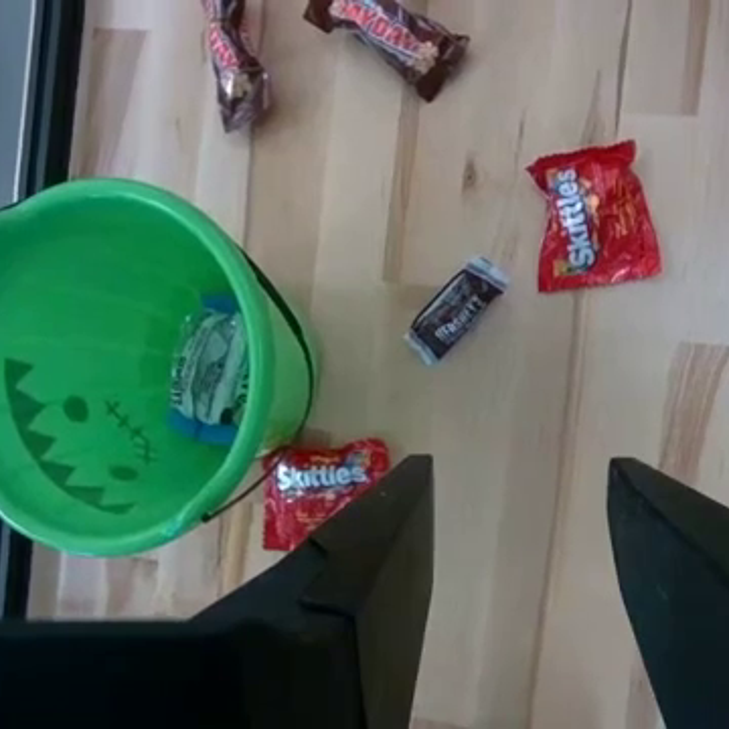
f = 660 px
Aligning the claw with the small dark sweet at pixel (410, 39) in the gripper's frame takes 4.2 cm to the left and 10.6 cm up.
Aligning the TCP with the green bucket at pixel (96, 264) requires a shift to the left.
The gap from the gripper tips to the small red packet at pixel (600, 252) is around 28.4 cm.
